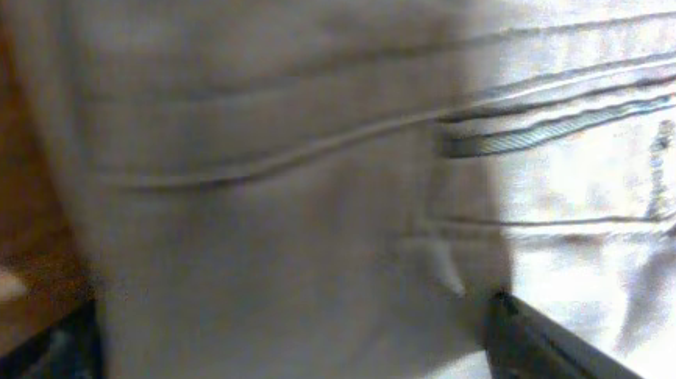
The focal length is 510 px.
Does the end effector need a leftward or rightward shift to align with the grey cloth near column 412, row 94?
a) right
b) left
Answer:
a)
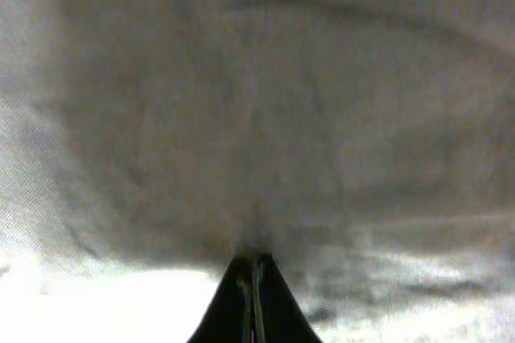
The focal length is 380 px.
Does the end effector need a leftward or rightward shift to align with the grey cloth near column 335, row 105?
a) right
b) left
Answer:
a)
